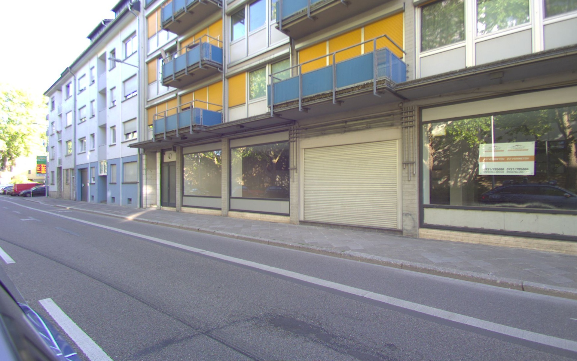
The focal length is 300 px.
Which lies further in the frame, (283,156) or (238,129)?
(283,156)

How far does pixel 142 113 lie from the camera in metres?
18.7

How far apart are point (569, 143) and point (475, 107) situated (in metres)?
8.32

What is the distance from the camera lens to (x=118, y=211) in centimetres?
1802

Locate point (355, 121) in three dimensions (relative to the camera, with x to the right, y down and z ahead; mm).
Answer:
(2157, -1697, 9085)

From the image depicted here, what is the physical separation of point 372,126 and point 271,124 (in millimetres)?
3931

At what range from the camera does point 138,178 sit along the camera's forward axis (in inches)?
728

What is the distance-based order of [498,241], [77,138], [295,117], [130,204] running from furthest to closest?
1. [77,138]
2. [130,204]
3. [295,117]
4. [498,241]

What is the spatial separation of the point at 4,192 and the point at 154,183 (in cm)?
5562

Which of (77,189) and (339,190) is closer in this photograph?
(339,190)

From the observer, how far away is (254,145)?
1205cm

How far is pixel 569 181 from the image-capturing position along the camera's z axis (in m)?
16.1

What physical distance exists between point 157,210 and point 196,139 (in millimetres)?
5553

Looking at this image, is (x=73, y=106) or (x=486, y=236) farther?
(x=73, y=106)

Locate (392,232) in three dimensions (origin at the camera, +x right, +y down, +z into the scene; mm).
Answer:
(2978, 1421, 8241)

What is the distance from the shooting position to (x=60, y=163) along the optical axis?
33050 mm

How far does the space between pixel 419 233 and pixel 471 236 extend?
1.15m

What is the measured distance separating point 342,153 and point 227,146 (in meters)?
5.77

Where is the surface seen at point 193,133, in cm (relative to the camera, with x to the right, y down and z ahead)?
(-378, -185, 1246)

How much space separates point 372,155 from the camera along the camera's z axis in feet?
28.6

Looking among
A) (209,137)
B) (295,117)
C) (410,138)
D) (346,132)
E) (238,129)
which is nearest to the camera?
(410,138)

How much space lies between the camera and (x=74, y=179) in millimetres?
28802

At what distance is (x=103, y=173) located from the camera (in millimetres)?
23923
